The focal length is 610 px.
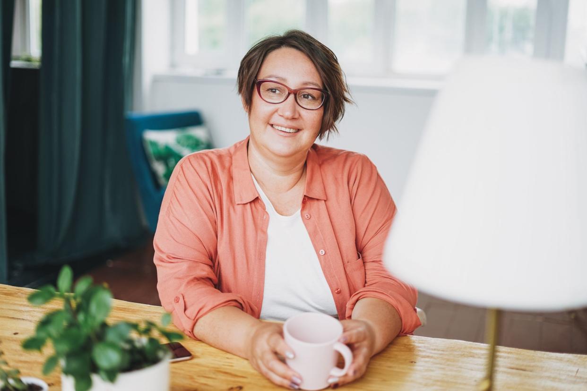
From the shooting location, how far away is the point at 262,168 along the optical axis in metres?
1.58

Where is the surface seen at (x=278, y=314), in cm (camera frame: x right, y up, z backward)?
(-4, -28, -146)

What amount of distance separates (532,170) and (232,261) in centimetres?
94

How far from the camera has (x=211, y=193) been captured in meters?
1.44

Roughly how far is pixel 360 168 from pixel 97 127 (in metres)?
2.59

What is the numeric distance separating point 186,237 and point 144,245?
2829mm

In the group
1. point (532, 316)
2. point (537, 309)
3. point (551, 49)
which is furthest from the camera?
point (551, 49)

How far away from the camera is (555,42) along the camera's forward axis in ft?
12.3

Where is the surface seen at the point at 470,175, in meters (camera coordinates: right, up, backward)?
(0.17, 0.02, -0.61)

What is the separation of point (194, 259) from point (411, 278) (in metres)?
0.78

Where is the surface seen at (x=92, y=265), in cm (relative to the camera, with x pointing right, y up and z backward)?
(-119, -42, -363)

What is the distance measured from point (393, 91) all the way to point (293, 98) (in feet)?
7.92

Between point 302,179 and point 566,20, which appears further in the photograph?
point 566,20

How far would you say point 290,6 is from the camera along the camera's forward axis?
4.23 meters

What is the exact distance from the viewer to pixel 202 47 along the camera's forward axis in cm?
447

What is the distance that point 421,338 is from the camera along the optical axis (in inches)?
46.2

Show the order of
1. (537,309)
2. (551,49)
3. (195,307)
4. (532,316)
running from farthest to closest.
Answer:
(551,49), (532,316), (195,307), (537,309)

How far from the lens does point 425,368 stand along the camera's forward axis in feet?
3.44

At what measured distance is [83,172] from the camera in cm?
375

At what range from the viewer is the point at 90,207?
3799mm

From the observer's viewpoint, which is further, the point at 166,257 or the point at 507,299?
the point at 166,257

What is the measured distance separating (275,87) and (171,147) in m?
2.26

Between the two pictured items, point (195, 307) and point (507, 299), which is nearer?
point (507, 299)
